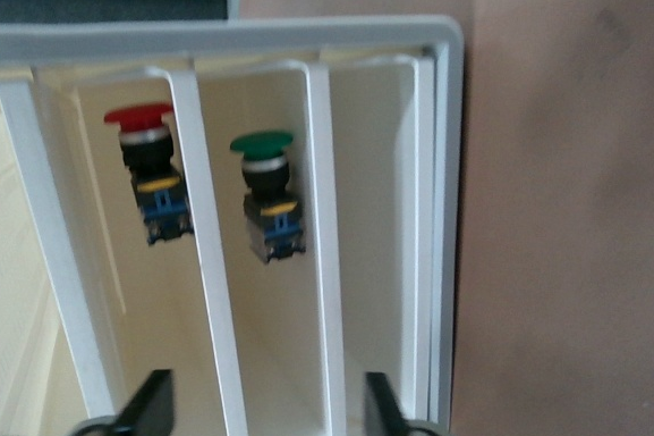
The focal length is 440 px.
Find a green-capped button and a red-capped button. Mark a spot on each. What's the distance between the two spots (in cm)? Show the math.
Green-capped button: pixel (260, 145), depth ≈ 25.9 cm
Red-capped button: pixel (138, 117), depth ≈ 24.0 cm
Gap across the image ≈ 6.6 cm
Depth gap = 25.9 − 24.0 = 1.9 cm
Distance = √(gap across the image² + depth gap²) = √(6.6² + 1.9²) = 6.9 cm
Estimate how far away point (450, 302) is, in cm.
28.9
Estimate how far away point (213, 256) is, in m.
0.21
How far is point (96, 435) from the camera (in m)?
0.11
